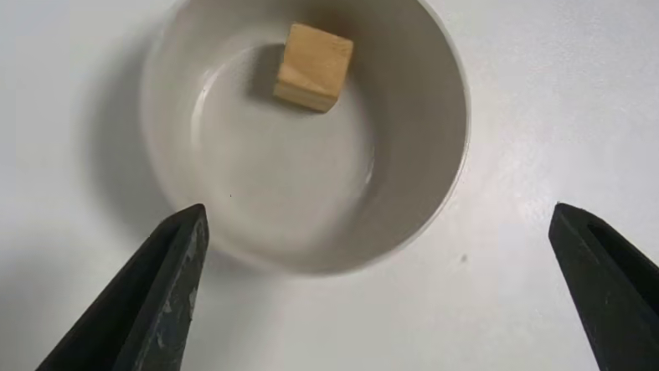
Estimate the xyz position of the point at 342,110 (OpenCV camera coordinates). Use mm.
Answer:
(6, -33, 246)

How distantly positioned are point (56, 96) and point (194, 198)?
0.07 m

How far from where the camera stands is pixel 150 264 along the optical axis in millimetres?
99

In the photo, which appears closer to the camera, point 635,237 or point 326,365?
point 326,365

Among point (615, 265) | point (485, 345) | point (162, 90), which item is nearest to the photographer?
point (615, 265)

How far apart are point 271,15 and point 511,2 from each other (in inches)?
4.76

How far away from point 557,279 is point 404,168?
10.2 cm

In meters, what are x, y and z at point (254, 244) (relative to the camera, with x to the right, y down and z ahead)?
(-0.032, 0.026, 0.233)

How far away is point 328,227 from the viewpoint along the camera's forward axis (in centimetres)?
24.1

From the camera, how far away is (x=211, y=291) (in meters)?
0.23

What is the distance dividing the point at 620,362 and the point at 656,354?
0.01 meters

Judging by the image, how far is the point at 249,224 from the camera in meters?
0.23

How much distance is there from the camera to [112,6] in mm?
236

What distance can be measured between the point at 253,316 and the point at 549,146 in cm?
16.6

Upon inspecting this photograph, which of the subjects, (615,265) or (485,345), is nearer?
(615,265)

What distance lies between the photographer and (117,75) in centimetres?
23.4

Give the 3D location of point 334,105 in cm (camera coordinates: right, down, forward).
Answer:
(0.2, -3.5, 24.5)

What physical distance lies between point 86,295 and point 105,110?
0.08 meters

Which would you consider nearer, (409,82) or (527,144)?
(409,82)

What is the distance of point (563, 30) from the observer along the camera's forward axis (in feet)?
0.90

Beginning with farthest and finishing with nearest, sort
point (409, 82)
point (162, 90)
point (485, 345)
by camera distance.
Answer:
point (485, 345) > point (409, 82) > point (162, 90)

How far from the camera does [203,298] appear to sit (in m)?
0.23

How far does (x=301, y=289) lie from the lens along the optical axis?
242mm
